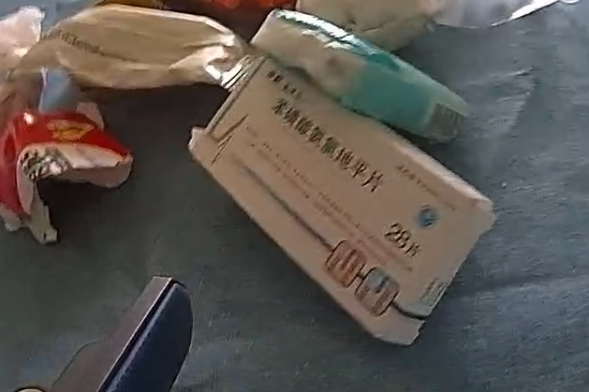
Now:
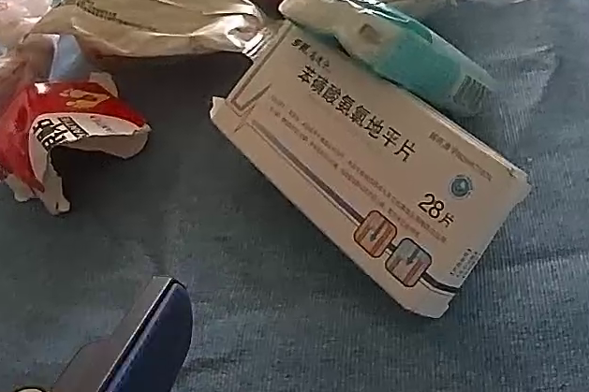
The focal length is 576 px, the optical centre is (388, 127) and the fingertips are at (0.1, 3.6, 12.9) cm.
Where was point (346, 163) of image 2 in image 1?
[317, 194]
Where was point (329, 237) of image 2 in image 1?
[301, 266]
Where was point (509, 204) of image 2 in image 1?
[474, 234]
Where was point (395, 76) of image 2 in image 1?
[364, 107]
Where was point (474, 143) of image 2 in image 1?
[440, 173]
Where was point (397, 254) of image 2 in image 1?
[366, 284]
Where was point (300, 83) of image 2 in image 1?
[273, 115]
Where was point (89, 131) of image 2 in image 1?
[74, 163]
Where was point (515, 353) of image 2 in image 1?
[484, 379]
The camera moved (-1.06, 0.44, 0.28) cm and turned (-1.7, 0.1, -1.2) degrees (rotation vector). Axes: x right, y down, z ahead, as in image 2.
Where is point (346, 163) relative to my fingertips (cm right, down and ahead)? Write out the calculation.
Match in image 1: (317, 194)
Lens distortion: small
With the camera's turn undone = (317, 194) rotated by (1.7, -0.1, 1.2) degrees = (315, 175)
Parallax in x = 315 − 346 = -31 px
Pixels from centre = 315 − 388 = -73 px
Depth = (focal length × move right − pixels from centre × move ahead) / parallax = (576 × (-1.06) − (-73) × 0.28) / (-31) = (-610.56 − (-20.44)) / (-31) = -590.12 / (-31) = 19.0 cm
Right of the camera = (x − centre x) × depth / focal length = (346 − 388) × 19.0 / 576 = -1.4 cm
Down from the camera = (y − centre y) × depth / focal length = (163 − 127) × 19.0 / 576 = 1.2 cm
From the fingertips = (right, down, depth) − fingertips = (-1.4, 1.2, 19.0) − (0.1, 3.6, 12.9) = (-1.5, -2.4, 6.1) cm
Would the fingertips close on that exact spot? no
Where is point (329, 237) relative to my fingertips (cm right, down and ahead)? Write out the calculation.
Match in image 1: (301, 266)
Lens distortion: small
With the camera's turn undone = (301, 266) rotated by (1.7, -0.1, 1.2) degrees = (298, 246)
Parallax in x = 298 − 329 = -31 px
Pixels from centre = 298 − 388 = -90 px
Depth = (focal length × move right − pixels from centre × move ahead) / parallax = (576 × (-1.06) − (-90) × 0.28) / (-31) = (-610.56 − (-25.2)) / (-31) = -585.36 / (-31) = 18.9 cm
Right of the camera = (x − centre x) × depth / focal length = (329 − 388) × 18.9 / 576 = -1.9 cm
Down from the camera = (y − centre y) × depth / focal length = (237 − 127) × 18.9 / 576 = 3.6 cm
From the fingertips = (right, down, depth) − fingertips = (-1.9, 3.6, 18.9) − (0.1, 3.6, 12.9) = (-2.0, 0.0, 6.0) cm
Would the fingertips close on that exact spot? no
